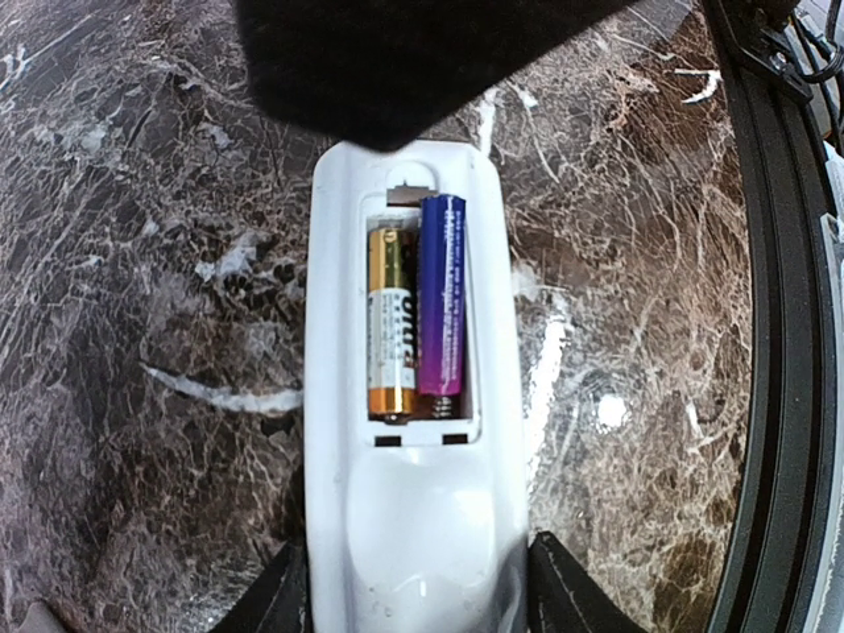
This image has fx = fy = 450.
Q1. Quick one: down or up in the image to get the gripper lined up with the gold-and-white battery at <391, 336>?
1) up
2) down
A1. 1

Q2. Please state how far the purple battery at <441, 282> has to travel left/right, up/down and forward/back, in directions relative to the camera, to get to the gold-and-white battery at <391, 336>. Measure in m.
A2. 0.011 m to the left; 0.012 m down; 0.001 m back

